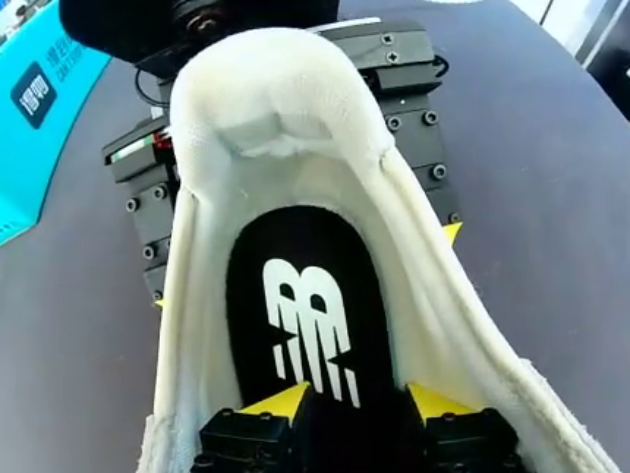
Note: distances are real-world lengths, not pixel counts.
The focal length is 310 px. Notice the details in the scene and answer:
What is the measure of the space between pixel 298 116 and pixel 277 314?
6.7 centimetres

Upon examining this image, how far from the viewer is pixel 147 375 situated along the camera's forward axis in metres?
0.140

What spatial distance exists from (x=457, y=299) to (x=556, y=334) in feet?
0.419

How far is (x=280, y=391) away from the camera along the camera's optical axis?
10.1cm

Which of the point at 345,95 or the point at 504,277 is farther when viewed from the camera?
the point at 504,277

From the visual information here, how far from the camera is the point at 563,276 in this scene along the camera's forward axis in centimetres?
14.5

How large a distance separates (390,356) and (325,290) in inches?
1.29

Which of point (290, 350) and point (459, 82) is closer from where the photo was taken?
point (290, 350)

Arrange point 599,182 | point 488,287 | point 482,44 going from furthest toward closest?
point 482,44
point 599,182
point 488,287

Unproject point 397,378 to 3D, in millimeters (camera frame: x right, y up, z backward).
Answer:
(29, -50, -99)

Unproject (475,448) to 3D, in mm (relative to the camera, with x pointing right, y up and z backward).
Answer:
(39, -53, -56)

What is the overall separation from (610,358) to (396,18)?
38.0 centimetres

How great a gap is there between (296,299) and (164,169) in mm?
72

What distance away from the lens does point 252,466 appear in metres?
0.060

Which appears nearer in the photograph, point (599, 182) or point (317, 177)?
point (317, 177)

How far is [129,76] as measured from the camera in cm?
27.0

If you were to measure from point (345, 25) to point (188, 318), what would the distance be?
10.0 centimetres

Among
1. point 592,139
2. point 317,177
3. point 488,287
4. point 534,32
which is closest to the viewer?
point 317,177

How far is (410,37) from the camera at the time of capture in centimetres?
8.4

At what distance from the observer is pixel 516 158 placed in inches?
7.29

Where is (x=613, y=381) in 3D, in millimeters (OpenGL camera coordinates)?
(186, -88, -110)

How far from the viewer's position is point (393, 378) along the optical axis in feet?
0.325

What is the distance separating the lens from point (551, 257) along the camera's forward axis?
0.151 metres
